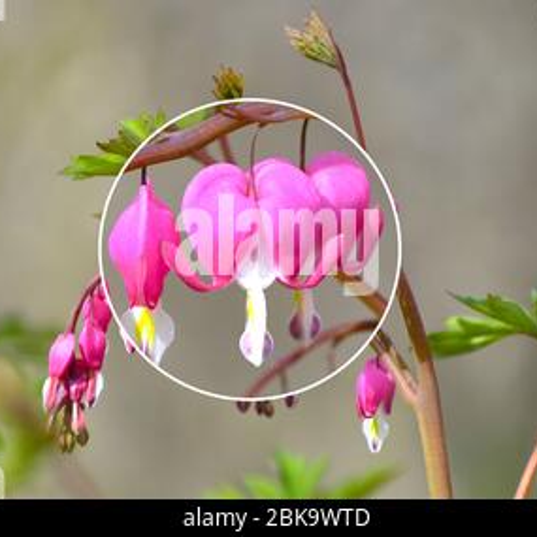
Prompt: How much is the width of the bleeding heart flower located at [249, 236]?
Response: 0.022 m

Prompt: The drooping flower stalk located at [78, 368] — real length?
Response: 0.027 m

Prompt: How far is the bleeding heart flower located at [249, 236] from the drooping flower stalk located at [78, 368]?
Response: 0.034 m

